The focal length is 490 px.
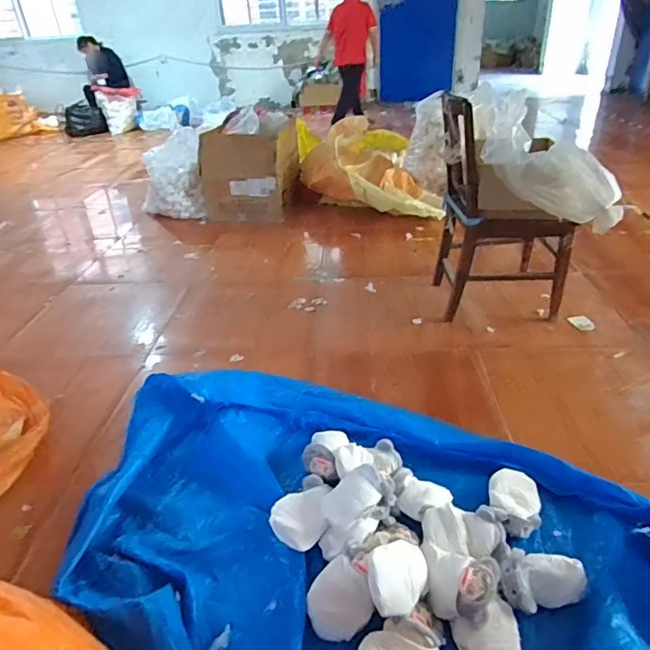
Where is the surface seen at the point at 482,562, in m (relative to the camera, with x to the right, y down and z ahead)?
(0.306, 0.459, 0.959)

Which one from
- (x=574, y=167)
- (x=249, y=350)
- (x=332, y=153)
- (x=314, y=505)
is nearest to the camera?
(x=314, y=505)

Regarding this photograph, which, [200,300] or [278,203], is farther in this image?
[278,203]

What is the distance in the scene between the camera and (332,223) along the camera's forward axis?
2.73m

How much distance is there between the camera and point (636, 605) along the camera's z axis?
0.92m

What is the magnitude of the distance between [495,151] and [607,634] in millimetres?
1375

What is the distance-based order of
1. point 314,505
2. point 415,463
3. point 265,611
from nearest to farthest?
point 265,611
point 314,505
point 415,463

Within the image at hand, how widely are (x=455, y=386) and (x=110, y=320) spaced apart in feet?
4.77

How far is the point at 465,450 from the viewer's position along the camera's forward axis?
1283mm

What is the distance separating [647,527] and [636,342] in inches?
35.74

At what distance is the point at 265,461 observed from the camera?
1.29 meters

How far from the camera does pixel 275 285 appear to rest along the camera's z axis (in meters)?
2.01

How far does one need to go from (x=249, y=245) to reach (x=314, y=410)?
142.5cm

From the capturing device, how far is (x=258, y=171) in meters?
2.62

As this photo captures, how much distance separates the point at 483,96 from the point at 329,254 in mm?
1078

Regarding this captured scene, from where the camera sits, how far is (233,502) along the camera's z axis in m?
1.21

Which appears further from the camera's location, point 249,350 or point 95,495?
point 249,350

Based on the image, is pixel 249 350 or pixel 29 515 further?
pixel 249 350

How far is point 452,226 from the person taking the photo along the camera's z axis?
6.186 ft

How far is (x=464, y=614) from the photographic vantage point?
917mm

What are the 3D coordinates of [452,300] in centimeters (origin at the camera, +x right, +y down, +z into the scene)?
(47.7, -9.1, 184.0)

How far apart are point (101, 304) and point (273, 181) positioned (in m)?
1.07

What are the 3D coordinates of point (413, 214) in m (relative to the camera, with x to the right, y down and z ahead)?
(0.440, -0.550, 2.445)
